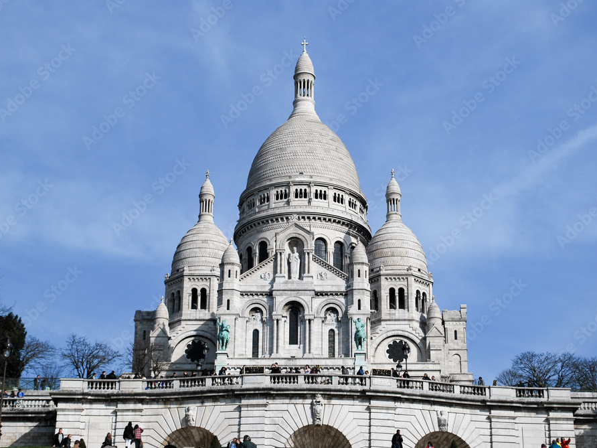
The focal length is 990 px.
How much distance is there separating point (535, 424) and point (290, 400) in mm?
9766

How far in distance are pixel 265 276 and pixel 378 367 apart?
1156 cm

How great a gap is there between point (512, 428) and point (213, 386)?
457 inches

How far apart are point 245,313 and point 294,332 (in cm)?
402

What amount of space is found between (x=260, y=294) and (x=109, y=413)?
3944 cm

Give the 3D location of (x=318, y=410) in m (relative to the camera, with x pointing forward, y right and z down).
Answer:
(36.72, 0.75, 6.90)

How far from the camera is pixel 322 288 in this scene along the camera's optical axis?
7744 centimetres

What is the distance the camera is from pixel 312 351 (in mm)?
74750

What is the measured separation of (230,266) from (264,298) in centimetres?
365

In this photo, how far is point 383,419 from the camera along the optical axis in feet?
121

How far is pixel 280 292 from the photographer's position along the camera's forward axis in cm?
7725

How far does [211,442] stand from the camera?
36.9 m

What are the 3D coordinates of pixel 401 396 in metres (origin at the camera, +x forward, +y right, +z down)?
(37.35, 3.86, 6.48)

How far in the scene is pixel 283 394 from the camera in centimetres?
3703

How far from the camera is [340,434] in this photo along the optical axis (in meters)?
36.7

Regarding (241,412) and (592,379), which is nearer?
(241,412)

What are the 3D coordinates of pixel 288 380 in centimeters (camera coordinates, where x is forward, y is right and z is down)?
(3787, -37, 597)

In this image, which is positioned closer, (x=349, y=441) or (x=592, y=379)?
(x=349, y=441)

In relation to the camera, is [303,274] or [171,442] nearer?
[171,442]

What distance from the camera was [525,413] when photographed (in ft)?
127

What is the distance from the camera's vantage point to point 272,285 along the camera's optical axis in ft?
256
